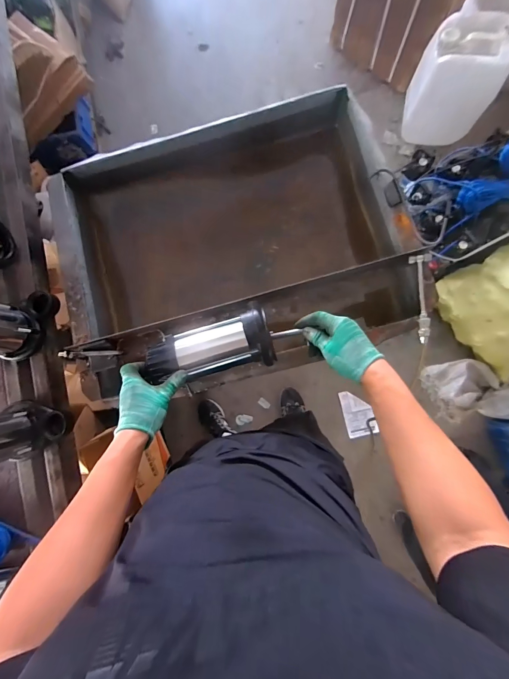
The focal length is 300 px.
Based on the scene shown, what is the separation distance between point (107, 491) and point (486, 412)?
1.475 meters

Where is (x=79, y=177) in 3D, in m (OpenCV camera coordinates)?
(-0.395, -0.365, 0.670)

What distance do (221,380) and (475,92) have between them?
144.2 cm

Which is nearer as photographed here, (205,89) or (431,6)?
(431,6)

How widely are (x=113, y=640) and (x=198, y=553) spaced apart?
0.077 metres

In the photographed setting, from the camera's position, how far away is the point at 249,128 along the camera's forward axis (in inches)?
27.91

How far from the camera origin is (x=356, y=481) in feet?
4.122

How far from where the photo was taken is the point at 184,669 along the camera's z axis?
0.167m

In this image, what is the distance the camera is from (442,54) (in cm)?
106.7

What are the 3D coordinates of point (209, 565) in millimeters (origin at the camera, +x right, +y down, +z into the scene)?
(-37, 182, 240)

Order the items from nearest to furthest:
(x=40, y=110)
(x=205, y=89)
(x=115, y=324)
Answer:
1. (x=115, y=324)
2. (x=40, y=110)
3. (x=205, y=89)

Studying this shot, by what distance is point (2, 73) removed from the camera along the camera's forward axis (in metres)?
0.725

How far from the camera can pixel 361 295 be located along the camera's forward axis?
81.9 cm

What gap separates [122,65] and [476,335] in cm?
205.4

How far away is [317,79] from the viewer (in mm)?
1440

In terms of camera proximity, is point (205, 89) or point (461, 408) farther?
point (205, 89)

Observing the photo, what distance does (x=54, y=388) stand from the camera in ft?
2.178

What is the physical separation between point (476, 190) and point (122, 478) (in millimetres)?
1330

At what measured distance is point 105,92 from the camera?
1.439 m

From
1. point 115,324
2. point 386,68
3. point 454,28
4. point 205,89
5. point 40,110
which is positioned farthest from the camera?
point 205,89

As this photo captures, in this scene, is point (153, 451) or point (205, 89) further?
point (205, 89)

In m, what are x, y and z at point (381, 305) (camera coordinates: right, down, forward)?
(0.347, -0.094, 0.817)

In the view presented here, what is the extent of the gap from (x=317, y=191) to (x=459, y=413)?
997mm
